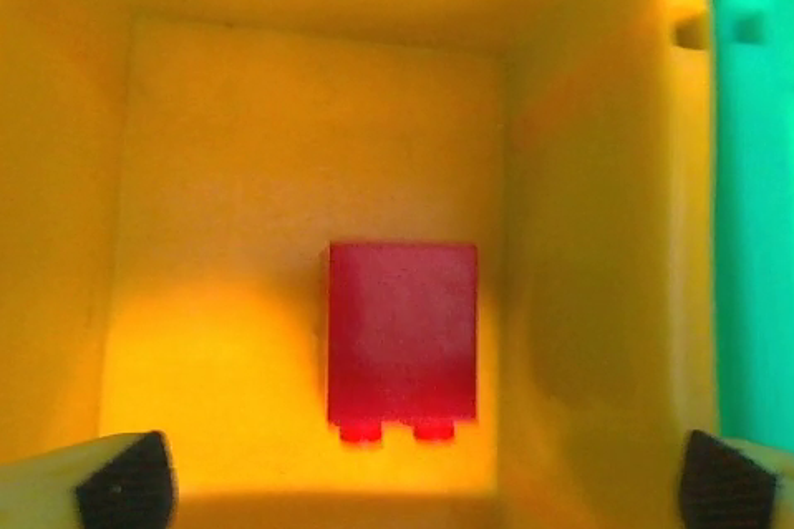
Operator: I need the width of the red lego. Measure in centimetres. Use a full sentence.
Robot: To fit around the red lego, the fingers should spread 3.1 cm.
Operator: How far off is the red lego from whoever took this picture? Measure in centimetres. Use a full sentence.
Robot: The red lego appears at a camera distance of 13.6 cm.
